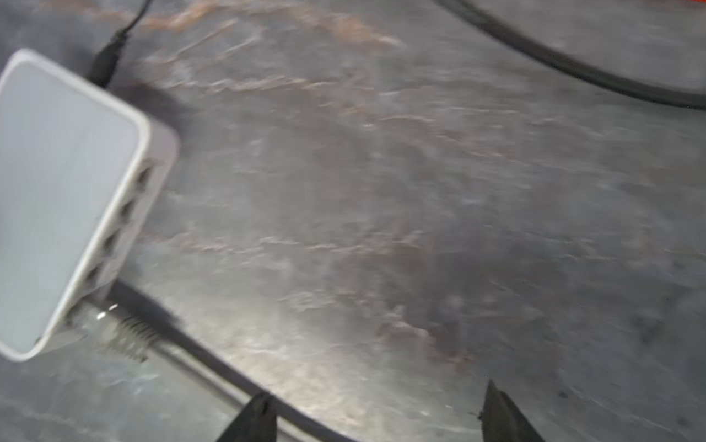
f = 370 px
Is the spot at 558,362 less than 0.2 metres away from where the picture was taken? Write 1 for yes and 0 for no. 1
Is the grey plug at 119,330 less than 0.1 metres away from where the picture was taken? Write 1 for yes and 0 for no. 0
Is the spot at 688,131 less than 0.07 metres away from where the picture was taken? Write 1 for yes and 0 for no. 0
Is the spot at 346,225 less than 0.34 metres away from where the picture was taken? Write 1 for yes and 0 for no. 1
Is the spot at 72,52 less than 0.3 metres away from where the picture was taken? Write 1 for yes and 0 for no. 1
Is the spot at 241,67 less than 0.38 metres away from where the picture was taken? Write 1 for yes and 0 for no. 1
